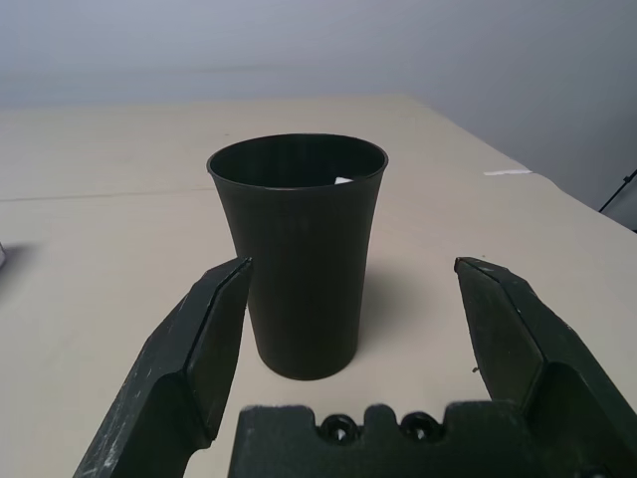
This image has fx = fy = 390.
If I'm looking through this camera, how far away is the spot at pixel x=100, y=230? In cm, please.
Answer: 39.4 cm
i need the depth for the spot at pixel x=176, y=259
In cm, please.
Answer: 34.1 cm
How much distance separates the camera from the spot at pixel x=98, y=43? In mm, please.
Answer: 1001 mm
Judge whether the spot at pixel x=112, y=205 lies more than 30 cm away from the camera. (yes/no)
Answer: Yes
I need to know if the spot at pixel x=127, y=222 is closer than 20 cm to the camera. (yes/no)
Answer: No
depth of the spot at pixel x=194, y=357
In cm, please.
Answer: 8.1 cm
